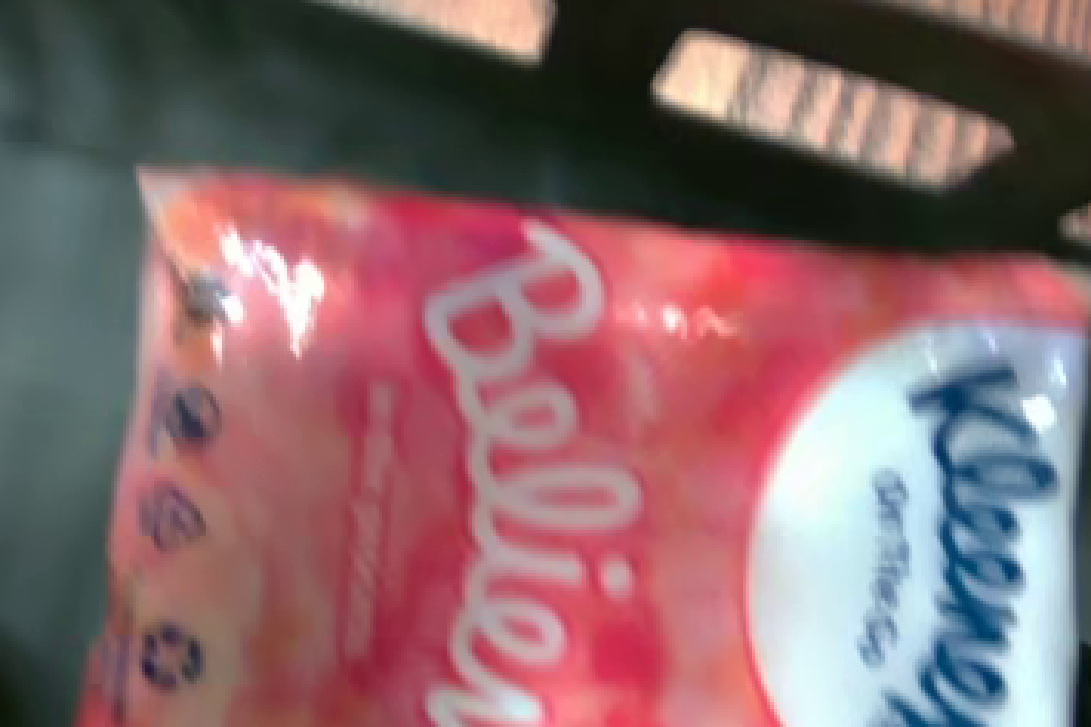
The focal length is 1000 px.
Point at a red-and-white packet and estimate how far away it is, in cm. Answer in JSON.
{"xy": [602, 488], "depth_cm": 7.1}
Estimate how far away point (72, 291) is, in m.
0.105
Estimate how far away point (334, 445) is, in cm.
7.2
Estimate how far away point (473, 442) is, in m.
0.071
